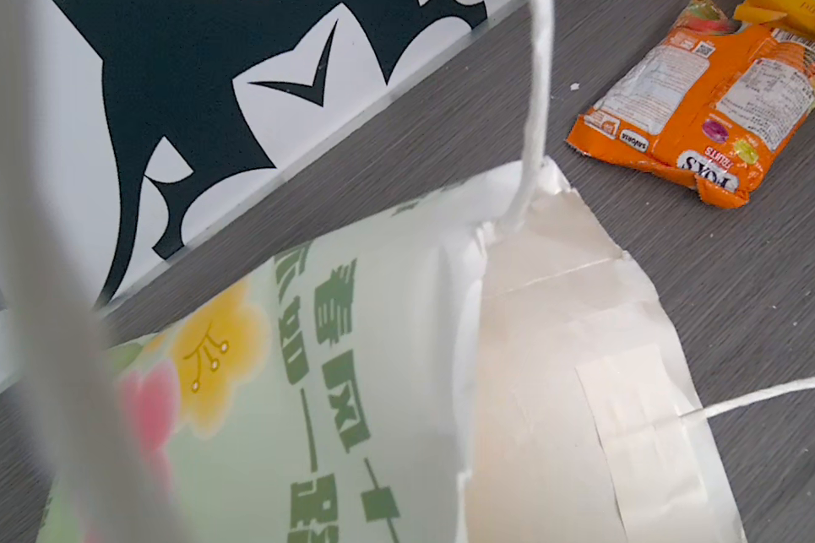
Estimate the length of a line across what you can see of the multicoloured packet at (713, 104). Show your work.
Actual size ≈ 11.1 cm
Edges: (649, 53), (777, 155)
Size in the image = √((777 − 649)² + (155 − 53)²) = 164 px
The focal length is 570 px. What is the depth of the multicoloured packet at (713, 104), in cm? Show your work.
Depth = focal length × actual size / size in the image = 570 × 11.1 / 164 = 38.6 cm
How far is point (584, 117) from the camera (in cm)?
41.7
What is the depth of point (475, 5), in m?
0.53
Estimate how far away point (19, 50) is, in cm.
34.6
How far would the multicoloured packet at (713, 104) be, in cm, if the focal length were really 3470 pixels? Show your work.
Depth = focal length × actual size / size in the image = 3470 × 11.1 / 164 = 234.9 cm
